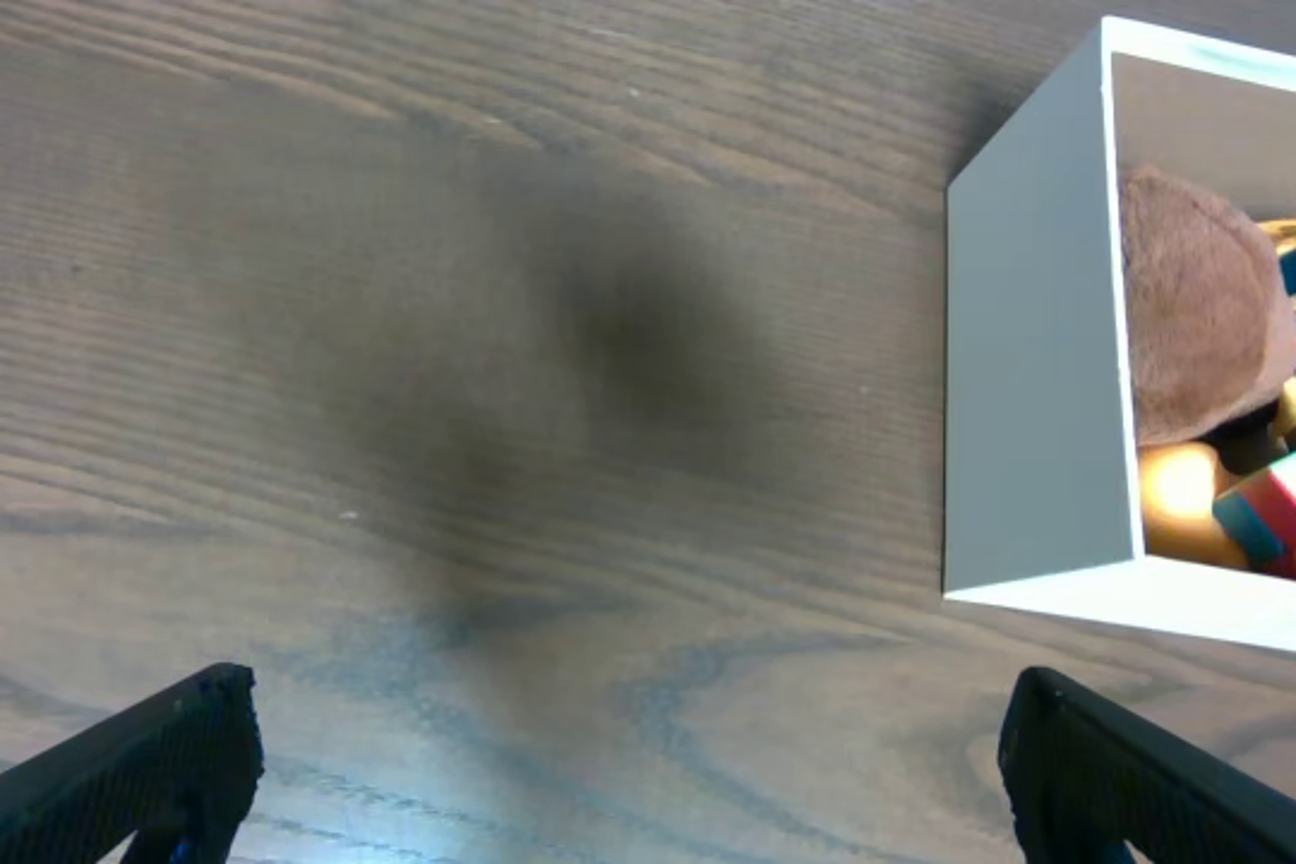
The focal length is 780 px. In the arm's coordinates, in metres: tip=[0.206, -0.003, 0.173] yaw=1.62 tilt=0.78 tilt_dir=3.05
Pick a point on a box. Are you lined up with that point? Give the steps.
Box: at (1256, 121)
Going straight down, the gripper lands at: (543, 692)
Gap right in the picture ≈ 0.250 m
Gap up in the picture ≈ 0.204 m
Picture right, in the arm's axes = (cos(yaw), sin(yaw)) = (cos(1.62), sin(1.62)) = (-0.049, 0.999)
Picture up, in the arm's axes = (-sin(yaw), cos(yaw)) = (-0.999, -0.049)
Move = gap right × picture right + gap up × picture up = 0.250 × (-0.049, 0.999) + 0.204 × (-0.999, -0.049) = (-0.216, 0.240) m
New position = tip + move = (0.206, -0.003) + (-0.216, 0.240) = (-0.010, 0.237) m
Distance to move = √((-0.216)² + 0.240²) = 0.323 m
Lined up (within 0.02 m)? 0.323 ≥ 0.02, so no
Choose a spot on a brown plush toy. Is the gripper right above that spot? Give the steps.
Brown plush toy: at (1215, 339)
Going straight down, the gripper lands at: (543, 692)
Gap right in the picture ≈ 0.212 m
Gap up in the picture ≈ 0.113 m
Picture right, in the arm's axes = (cos(yaw), sin(yaw)) = (cos(1.62), sin(1.62)) = (-0.049, 0.999)
Picture up, in the arm's axes = (-sin(yaw), cos(yaw)) = (-0.999, -0.049)
Move = gap right × picture right + gap up × picture up = 0.212 × (-0.049, 0.999) + 0.113 × (-0.999, -0.049) = (-0.123, 0.206) m
New position = tip + move = (0.206, -0.003) + (-0.123, 0.206) = (0.083, 0.203) m
Distance to move = √((-0.123)² + 0.206²) = 0.240 m
Lined up (within 0.02 m)? 0.240 ≥ 0.02, so no
